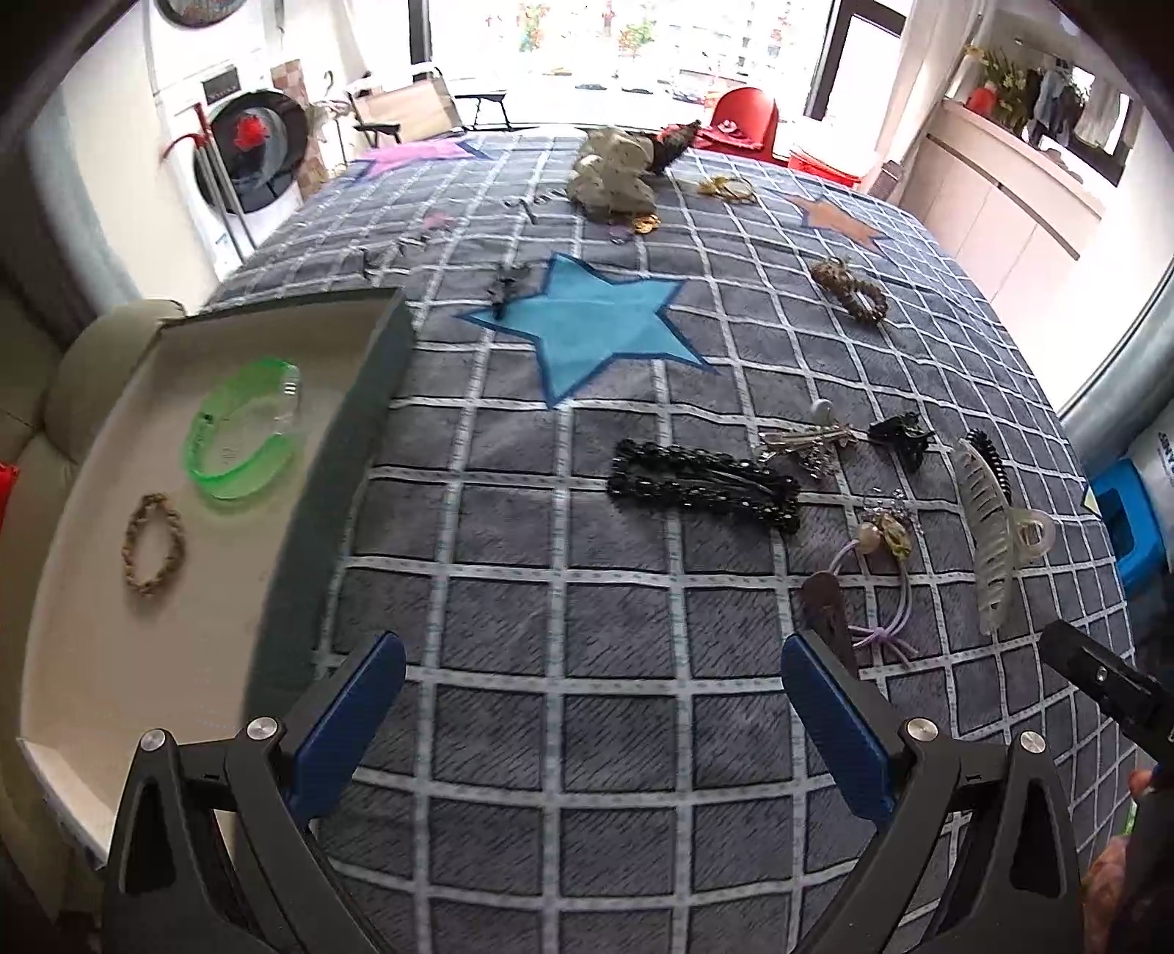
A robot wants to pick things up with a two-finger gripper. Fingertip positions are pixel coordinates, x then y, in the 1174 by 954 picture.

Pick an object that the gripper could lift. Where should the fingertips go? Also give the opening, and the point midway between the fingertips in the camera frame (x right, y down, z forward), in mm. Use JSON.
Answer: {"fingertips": [[847, 505], [905, 587]], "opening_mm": 47, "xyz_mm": [126, 19, 171]}

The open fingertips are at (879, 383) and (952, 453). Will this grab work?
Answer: No

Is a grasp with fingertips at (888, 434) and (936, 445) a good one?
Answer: No

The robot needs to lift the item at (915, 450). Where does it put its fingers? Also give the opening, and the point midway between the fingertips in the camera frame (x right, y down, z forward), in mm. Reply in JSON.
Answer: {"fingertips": [[895, 459], [900, 407]], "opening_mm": 44, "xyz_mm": [166, -38, 203]}

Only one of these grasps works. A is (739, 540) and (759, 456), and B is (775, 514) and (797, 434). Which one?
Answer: A

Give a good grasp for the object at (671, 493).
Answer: [[713, 537], [724, 441]]

